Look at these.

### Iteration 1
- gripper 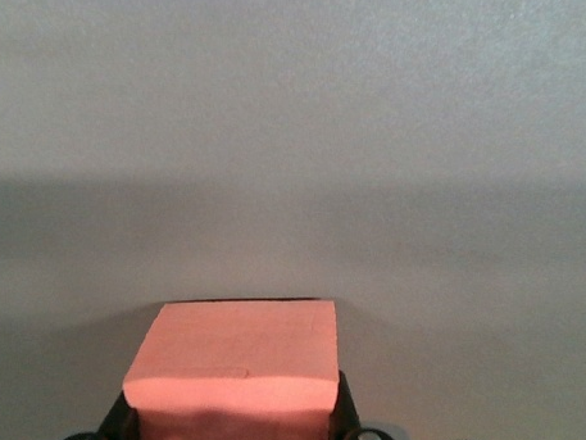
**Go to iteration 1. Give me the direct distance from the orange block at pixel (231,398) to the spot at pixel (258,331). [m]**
0.031

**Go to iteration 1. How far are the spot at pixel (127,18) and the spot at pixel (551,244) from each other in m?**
0.178


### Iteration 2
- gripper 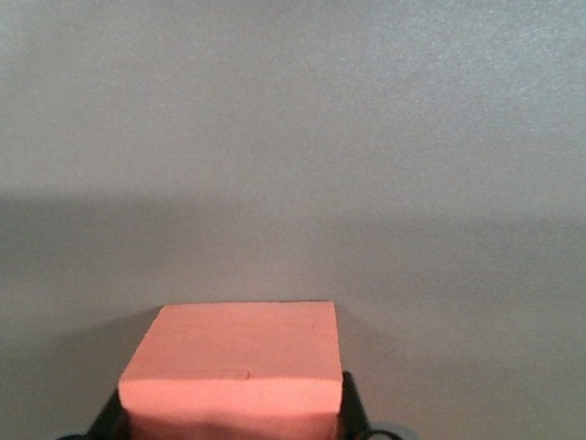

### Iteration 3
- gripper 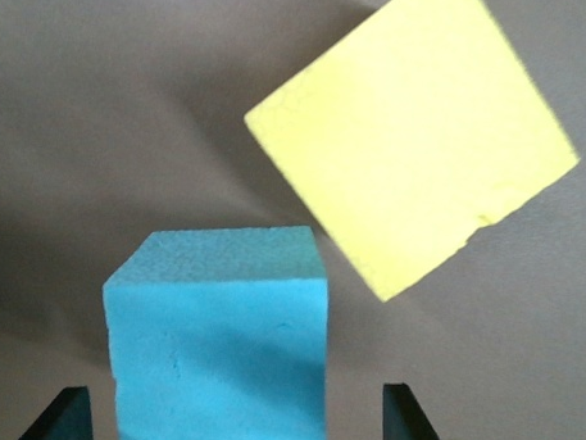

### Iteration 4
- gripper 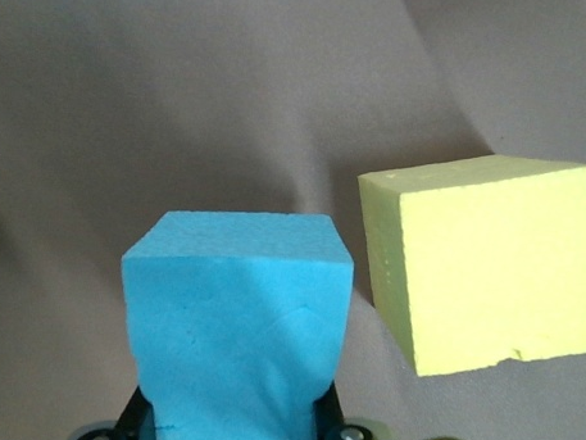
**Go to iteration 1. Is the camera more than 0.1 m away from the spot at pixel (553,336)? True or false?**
True

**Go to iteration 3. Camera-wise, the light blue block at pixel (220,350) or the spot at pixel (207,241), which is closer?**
light blue block at pixel (220,350)


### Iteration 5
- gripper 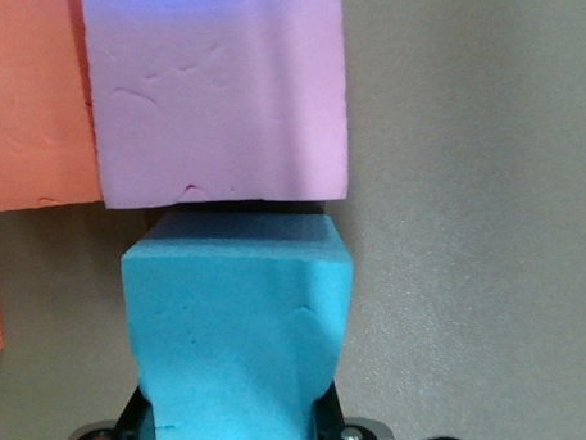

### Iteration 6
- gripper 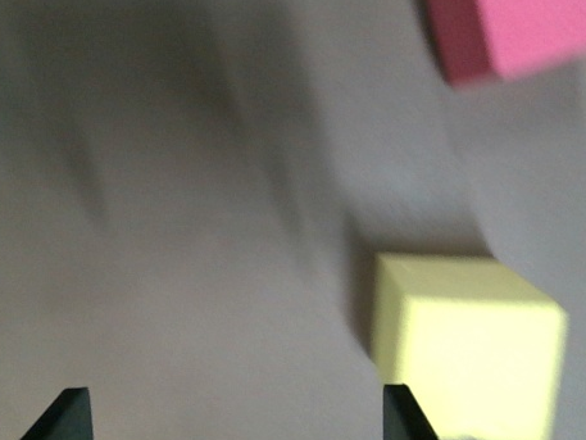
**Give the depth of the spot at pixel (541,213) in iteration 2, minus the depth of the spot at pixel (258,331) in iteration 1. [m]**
0.030

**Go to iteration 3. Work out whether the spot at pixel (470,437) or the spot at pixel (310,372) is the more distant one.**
spot at pixel (470,437)

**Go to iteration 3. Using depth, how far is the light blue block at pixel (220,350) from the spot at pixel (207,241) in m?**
0.046

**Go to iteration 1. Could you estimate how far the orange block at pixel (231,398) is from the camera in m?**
0.125

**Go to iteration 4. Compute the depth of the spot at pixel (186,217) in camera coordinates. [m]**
0.162

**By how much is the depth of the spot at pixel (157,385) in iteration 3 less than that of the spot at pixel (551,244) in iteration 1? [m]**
0.064

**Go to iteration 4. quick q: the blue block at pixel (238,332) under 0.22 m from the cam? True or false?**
True

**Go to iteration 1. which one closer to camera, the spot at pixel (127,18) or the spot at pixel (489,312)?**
spot at pixel (127,18)

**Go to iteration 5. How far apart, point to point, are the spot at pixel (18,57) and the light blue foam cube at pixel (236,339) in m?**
0.090

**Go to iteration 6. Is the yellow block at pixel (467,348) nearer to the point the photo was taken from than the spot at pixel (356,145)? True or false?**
True

